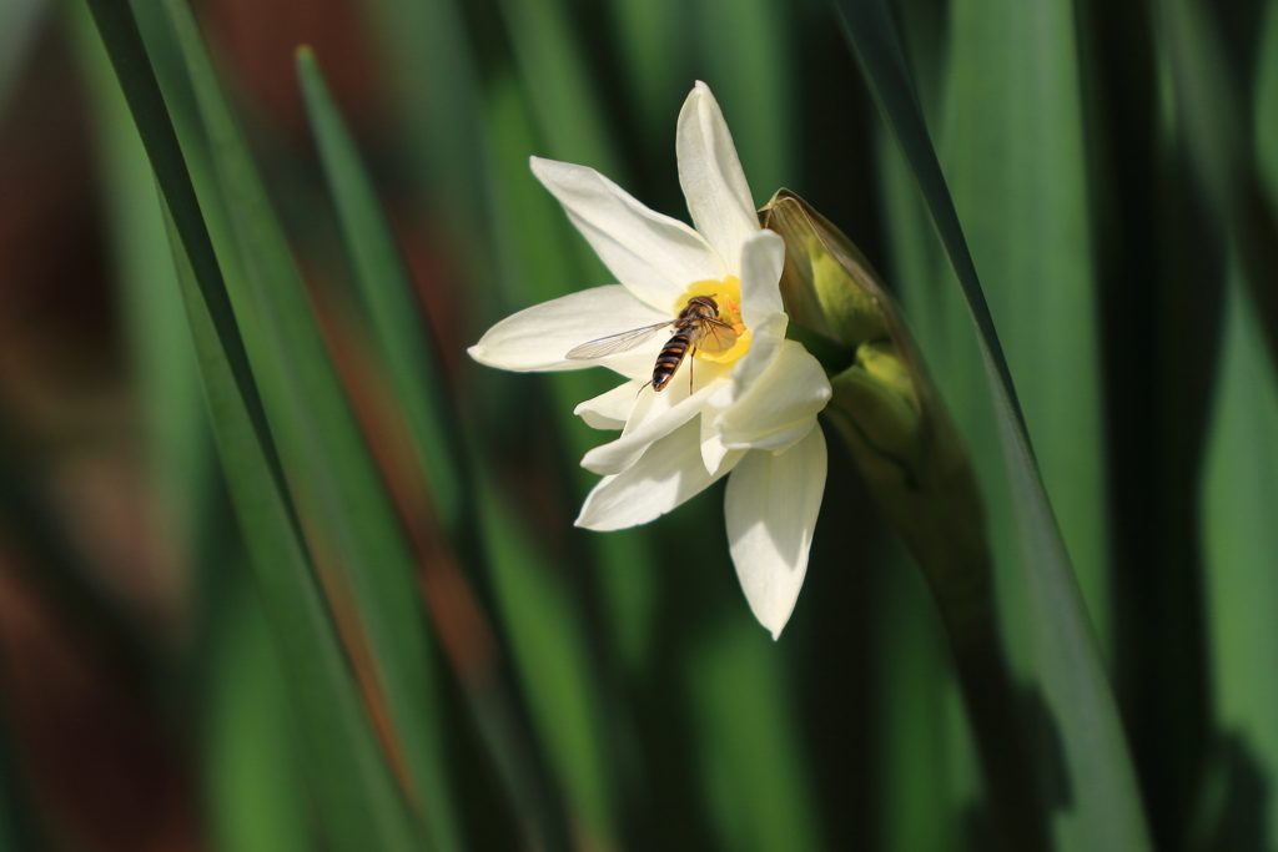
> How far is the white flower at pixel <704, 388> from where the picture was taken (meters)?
0.069 m.
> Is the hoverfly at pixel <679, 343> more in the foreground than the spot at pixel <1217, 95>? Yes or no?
Yes.
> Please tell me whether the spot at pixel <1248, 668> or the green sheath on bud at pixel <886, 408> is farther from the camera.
The spot at pixel <1248, 668>.
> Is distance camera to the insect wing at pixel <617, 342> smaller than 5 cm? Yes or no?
No.
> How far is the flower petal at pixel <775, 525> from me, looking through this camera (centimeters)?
6.9 cm.
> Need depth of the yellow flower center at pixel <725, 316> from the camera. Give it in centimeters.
7.7 cm.
